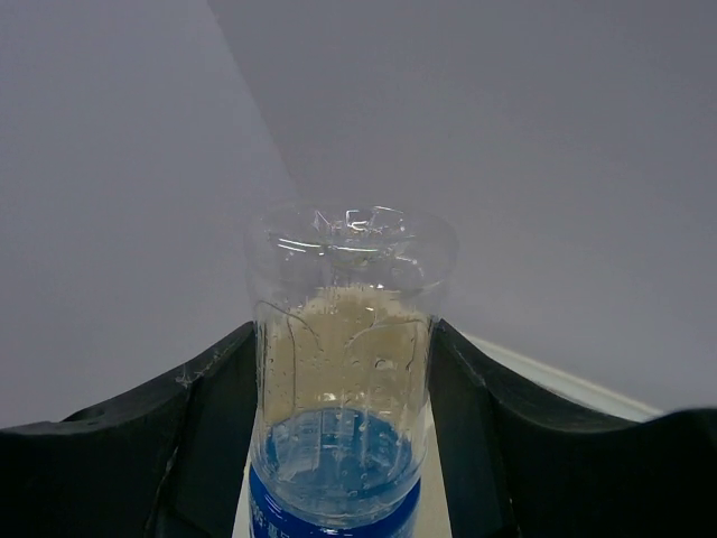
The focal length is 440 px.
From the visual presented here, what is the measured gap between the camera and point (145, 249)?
2.032 feet

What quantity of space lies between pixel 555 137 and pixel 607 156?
5.1 cm

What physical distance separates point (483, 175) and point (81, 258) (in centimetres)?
51.3

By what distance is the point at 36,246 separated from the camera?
52.5cm

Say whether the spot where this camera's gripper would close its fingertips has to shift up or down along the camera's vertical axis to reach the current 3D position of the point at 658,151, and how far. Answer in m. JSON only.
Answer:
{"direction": "up", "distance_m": 0.121}

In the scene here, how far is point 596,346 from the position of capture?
1.845 feet

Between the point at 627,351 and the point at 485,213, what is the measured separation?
0.786 ft

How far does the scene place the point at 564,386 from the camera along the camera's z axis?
0.622 meters

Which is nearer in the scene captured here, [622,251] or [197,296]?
[622,251]

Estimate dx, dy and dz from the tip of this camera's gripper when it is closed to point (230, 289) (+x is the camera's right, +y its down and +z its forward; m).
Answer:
(-0.212, 0.010, 0.589)

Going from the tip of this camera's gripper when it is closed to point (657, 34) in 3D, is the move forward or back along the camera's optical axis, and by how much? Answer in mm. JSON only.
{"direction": "forward", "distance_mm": 172}

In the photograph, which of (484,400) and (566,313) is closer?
(484,400)

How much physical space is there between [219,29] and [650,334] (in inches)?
26.69

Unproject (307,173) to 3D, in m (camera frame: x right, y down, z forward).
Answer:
(-0.090, -0.168, 0.753)

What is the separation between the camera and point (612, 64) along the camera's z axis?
1.152 feet

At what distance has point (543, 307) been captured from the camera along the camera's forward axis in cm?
58.2

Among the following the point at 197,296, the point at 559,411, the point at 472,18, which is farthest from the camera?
the point at 197,296

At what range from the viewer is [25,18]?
46.2 cm

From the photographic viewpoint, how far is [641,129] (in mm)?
367

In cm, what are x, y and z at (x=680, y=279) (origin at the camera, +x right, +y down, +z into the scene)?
(31.3, 0.7, 42.9)

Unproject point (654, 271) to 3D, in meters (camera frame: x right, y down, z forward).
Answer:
(0.296, 0.000, 0.442)

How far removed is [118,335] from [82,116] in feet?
0.969

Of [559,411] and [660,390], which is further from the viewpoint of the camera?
[660,390]

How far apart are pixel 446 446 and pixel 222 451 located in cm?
5.5

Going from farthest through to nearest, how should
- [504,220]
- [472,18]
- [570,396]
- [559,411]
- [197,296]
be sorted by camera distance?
[197,296] → [570,396] → [504,220] → [472,18] → [559,411]

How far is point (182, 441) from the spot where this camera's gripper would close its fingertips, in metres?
0.076

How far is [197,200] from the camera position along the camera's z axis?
65.5cm
